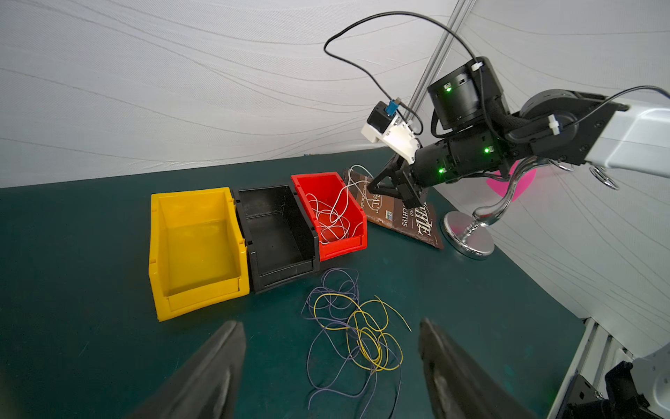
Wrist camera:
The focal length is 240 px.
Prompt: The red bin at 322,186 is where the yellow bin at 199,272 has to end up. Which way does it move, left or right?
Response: right

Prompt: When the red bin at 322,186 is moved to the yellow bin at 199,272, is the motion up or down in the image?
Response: down

